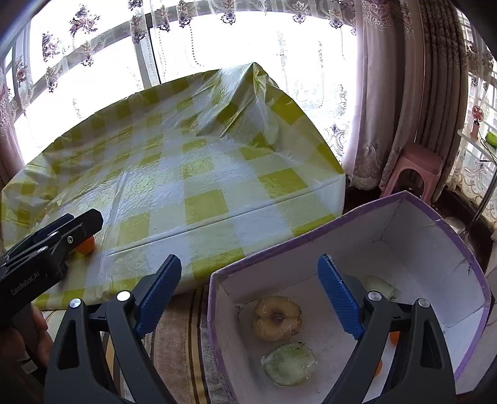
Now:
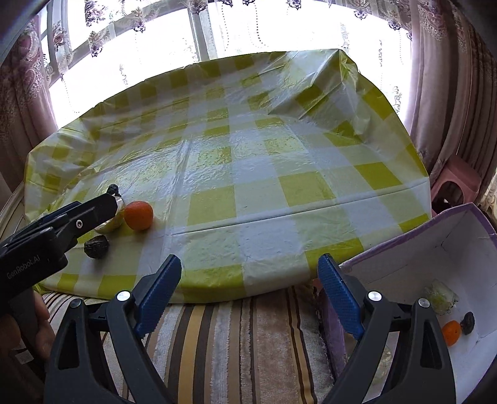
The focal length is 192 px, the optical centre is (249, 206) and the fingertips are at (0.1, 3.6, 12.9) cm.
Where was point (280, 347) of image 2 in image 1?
[176, 339]
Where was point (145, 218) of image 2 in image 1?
[89, 244]
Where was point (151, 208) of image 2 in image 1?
[93, 236]
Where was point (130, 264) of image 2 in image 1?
[80, 281]
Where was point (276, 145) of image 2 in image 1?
[192, 168]
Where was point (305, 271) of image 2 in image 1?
[191, 279]
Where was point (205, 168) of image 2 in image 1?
[133, 197]
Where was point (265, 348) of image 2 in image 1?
[162, 339]
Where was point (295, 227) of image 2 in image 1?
[188, 242]
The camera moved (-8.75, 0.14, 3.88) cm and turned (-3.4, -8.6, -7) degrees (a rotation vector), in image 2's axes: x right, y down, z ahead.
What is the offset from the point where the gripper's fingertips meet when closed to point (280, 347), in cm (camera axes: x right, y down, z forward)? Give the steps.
Same point in image 1: (176, 339)
Lens distortion: too large to triangulate
Depth by eye ≈ 11.9 cm
Right of the camera ≈ 2.4 cm
Down from the camera ≈ 11.0 cm
Offset = (right, down, depth) - fingertips = (2.4, 11.0, 11.9) - (0.1, 3.6, 12.9) = (2.3, 7.4, -1.0) cm
Would the fingertips close on that exact spot? no
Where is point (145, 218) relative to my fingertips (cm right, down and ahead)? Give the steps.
Same point in image 1: (89, 244)
Lens distortion: too large to triangulate
Depth by eye ≈ 19.8 cm
Right of the camera ≈ -12.1 cm
Down from the camera ≈ 1.4 cm
Offset = (right, down, depth) - fingertips = (-12.1, 1.4, 19.8) - (0.1, 3.6, 12.9) = (-12.2, -2.2, 6.9) cm
Would the fingertips close on that exact spot? no
